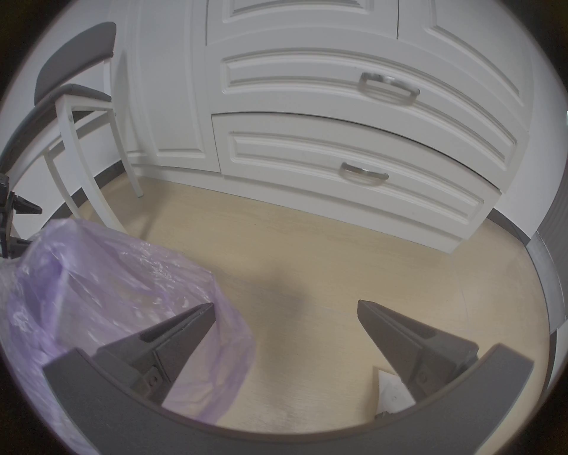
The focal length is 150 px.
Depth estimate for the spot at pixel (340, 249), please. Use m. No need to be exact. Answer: I'd estimate 0.37 metres.
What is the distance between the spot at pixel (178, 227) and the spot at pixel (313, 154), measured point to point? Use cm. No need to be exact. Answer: About 42 centimetres, straight-line.
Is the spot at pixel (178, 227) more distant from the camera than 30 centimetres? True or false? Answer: True
